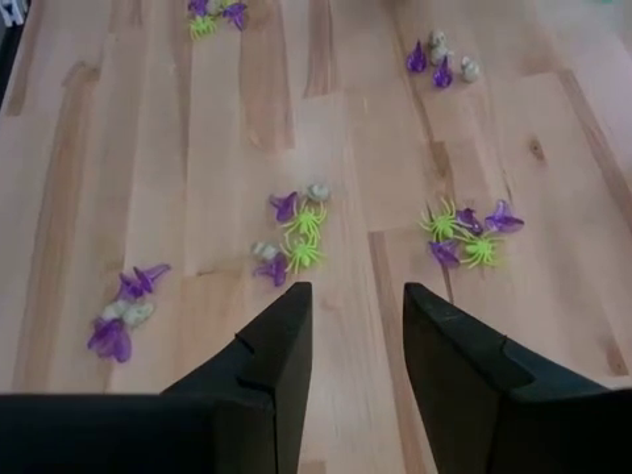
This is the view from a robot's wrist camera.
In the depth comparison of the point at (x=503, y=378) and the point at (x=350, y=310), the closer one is the point at (x=503, y=378).
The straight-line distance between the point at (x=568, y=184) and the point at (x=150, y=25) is 399 millimeters.
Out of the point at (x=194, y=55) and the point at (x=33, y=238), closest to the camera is the point at (x=33, y=238).
